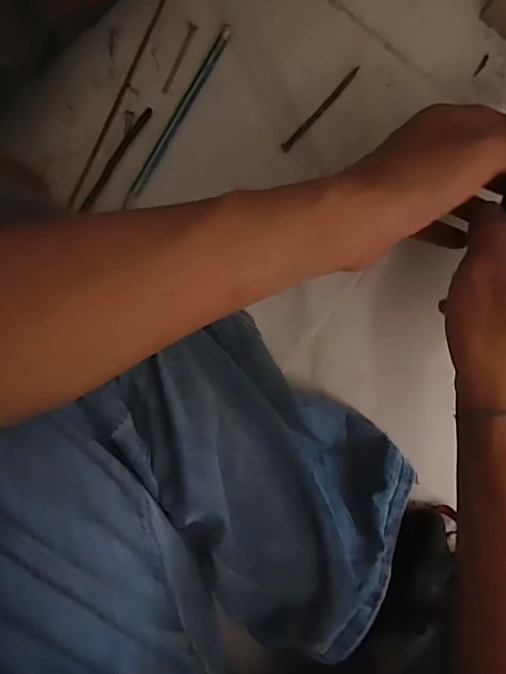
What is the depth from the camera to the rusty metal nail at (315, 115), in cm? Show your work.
Opposite edges: (359, 68), (282, 150)
Physical size across the view: about 8.4 cm
Apparent size = sqrt((359 - 282)^2 + (150 - 68)^2) = 112 px
Focal length: about 460 px
Distance from the camera = focal length * physical size / apparent size = 460 * 8.4 / 112 = 34.5 cm
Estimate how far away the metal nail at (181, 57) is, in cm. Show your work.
Opposite edges: (193, 23), (165, 94)
Physical size across the view: about 5.8 cm
Apparent size = sqrt((193 - 165)^2 + (94 - 23)^2) = 76 px
Distance from the camera = focal length * physical size / apparent size = 460 * 5.8 / 76 = 35.1 cm
